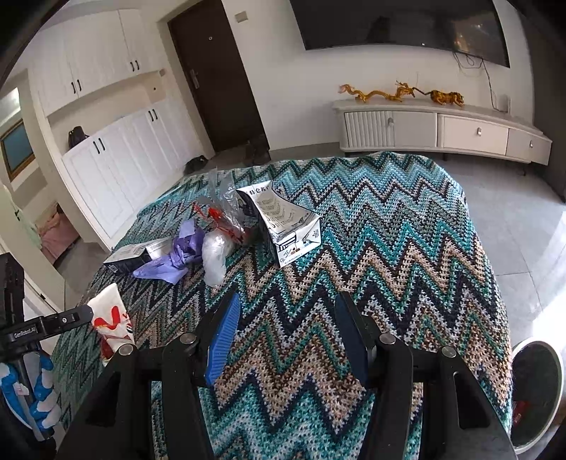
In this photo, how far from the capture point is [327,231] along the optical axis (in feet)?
0.790

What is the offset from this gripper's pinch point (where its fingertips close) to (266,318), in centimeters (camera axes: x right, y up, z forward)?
(-1.9, -3.1, 5.0)

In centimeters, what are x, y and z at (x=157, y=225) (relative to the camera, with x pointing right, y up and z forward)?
(-25.1, 3.0, 36.9)

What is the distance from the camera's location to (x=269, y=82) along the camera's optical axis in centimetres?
130.3

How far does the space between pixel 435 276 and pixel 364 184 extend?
0.563 ft

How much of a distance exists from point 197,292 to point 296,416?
16.3 cm

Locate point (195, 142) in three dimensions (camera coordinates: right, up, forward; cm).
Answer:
(-112.0, 119.4, 229.5)

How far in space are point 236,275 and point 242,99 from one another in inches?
92.34

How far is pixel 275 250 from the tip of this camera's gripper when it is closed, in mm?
78

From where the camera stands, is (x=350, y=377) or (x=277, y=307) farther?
(x=277, y=307)

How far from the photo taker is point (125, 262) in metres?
0.267

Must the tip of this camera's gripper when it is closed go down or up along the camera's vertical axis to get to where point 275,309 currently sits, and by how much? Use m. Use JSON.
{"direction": "down", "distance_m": 0.023}

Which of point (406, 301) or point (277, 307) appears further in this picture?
point (277, 307)

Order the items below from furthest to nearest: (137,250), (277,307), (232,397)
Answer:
(137,250)
(277,307)
(232,397)

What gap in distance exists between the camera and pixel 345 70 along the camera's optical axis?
1083mm

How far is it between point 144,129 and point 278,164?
6.897 ft

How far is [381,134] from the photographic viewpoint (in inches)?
44.09

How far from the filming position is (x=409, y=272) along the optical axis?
17.3cm

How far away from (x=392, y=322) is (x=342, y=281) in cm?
5.9

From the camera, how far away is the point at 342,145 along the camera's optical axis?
1281 mm

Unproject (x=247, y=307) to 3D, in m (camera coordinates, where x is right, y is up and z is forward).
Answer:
(-0.037, -0.061, 0.193)

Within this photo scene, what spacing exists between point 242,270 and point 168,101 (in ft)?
8.520

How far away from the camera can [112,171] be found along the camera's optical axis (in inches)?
54.21

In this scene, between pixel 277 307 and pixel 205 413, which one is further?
pixel 277 307

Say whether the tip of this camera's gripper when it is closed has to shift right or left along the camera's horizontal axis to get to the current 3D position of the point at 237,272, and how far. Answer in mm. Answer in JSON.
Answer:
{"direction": "left", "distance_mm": 54}

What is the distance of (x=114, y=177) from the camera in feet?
4.619

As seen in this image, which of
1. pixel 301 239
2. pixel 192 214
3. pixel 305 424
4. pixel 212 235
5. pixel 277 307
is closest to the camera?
pixel 305 424
